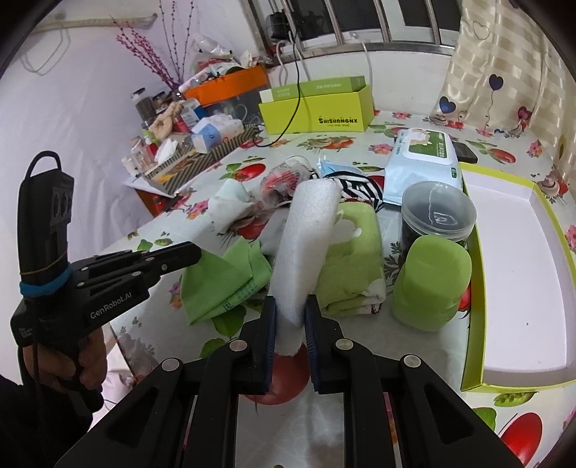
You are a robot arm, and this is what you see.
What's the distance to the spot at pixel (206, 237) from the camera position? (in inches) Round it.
About 12 inches from the camera.
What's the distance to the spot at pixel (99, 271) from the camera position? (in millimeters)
138 millimeters, roughly.
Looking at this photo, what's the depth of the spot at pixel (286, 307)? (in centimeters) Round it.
That's 11 centimeters.
